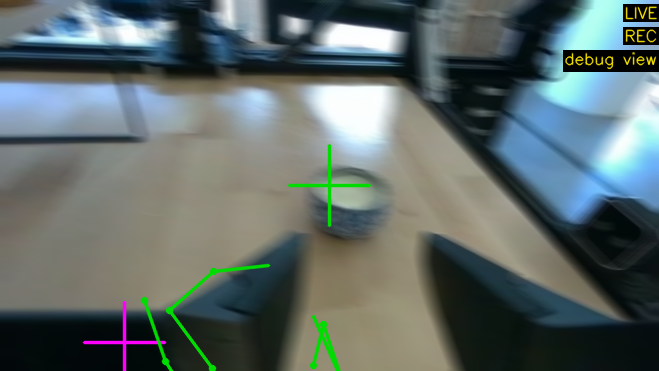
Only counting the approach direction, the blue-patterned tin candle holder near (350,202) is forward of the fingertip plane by 15 cm.
